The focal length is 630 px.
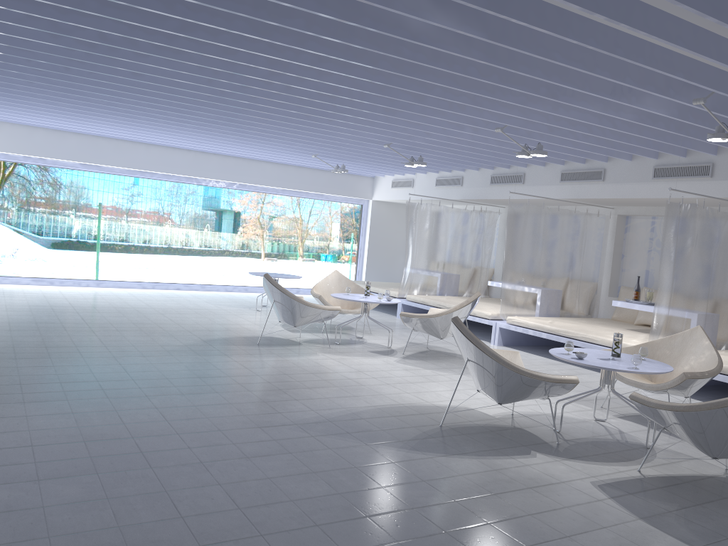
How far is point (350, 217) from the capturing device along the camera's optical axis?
1464cm

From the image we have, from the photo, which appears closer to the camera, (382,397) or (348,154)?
(382,397)

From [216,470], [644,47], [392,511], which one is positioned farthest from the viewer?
[644,47]

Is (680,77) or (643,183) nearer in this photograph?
(680,77)

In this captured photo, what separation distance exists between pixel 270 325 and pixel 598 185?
457cm

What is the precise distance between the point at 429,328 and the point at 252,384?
241 centimetres

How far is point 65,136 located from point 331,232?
20.2 ft

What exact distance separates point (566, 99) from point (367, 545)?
391 cm

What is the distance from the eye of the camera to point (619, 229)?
9.05 m

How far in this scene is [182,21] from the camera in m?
4.16

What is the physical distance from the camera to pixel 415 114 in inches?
253

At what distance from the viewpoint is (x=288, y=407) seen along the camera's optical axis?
14.5 feet

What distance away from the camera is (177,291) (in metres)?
10.9

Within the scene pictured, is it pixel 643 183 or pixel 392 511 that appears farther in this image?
pixel 643 183

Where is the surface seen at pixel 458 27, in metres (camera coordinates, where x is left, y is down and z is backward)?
(-0.54, -1.40, -3.59)

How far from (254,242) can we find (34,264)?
4.20m

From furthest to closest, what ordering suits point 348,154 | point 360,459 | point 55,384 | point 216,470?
point 348,154 → point 55,384 → point 360,459 → point 216,470

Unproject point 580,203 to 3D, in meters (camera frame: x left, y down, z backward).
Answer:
(-2.99, -0.96, -8.69)

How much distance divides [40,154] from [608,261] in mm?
8696

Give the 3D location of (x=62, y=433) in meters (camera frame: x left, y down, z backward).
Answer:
(1.67, 0.89, -3.49)

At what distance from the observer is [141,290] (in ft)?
34.8

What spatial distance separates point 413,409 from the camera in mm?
4644

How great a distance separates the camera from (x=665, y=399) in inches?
229
